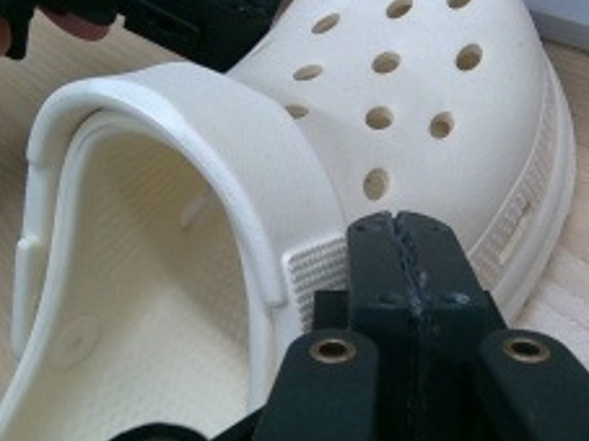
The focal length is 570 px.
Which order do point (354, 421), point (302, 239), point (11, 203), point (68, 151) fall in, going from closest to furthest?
point (354, 421), point (302, 239), point (68, 151), point (11, 203)

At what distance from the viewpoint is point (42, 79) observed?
1.031ft

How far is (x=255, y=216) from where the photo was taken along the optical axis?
0.293 ft

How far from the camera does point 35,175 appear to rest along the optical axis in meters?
0.13

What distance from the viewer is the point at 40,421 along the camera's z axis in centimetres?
16.7

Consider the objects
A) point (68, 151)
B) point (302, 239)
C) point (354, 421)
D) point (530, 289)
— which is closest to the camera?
point (354, 421)

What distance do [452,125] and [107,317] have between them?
0.358 ft

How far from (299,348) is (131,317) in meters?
0.11

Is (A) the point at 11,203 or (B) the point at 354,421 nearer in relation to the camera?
(B) the point at 354,421

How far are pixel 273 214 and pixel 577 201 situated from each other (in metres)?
0.13

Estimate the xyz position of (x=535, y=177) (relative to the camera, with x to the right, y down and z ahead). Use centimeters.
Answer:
(6.7, -1.2, 15.0)

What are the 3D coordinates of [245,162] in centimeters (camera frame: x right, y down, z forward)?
(-0.8, -1.0, 10.2)

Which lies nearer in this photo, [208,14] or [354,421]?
[354,421]

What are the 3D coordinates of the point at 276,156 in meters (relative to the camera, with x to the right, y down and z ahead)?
(-0.003, -0.012, 0.107)

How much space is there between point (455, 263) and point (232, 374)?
11.1 centimetres

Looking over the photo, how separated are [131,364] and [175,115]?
0.10 metres

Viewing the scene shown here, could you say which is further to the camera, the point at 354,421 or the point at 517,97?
the point at 517,97

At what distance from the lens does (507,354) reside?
69mm

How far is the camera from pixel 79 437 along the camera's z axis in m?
0.17

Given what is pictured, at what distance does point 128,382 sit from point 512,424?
0.14 meters

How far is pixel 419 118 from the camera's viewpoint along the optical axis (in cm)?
12.9

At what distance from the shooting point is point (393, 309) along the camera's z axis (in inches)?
2.99

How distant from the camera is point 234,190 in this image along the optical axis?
0.305 feet
